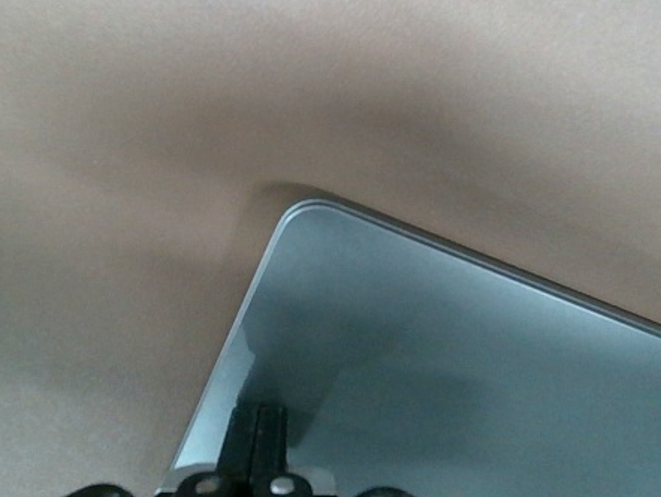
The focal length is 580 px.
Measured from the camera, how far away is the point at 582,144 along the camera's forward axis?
0.142m

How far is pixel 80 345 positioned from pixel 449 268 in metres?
0.101

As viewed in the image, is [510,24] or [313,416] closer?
[510,24]

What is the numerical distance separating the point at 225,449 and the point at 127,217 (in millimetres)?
61

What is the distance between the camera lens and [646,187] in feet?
0.486

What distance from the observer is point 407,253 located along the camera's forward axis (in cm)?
14.6

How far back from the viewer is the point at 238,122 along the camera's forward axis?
133 millimetres

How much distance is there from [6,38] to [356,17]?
7.7 centimetres

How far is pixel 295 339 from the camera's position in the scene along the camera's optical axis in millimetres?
154

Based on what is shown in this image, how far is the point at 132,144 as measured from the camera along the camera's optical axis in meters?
0.133

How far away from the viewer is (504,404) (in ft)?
0.550

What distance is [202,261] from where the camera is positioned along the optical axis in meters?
0.148

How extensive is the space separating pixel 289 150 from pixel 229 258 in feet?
0.106

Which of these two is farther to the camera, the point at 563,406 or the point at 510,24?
the point at 563,406

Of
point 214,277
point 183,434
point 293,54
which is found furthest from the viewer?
point 183,434

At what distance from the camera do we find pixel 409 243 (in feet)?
0.475

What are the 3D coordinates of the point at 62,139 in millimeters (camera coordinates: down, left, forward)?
(-26, 63, 132)

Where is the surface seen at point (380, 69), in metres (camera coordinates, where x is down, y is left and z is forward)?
(-0.040, -0.011, 0.130)

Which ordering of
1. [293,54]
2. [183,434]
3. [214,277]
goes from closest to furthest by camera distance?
[293,54], [214,277], [183,434]

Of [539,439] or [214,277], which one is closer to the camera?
[214,277]

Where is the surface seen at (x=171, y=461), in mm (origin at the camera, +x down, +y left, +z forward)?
(65, 49, 176)
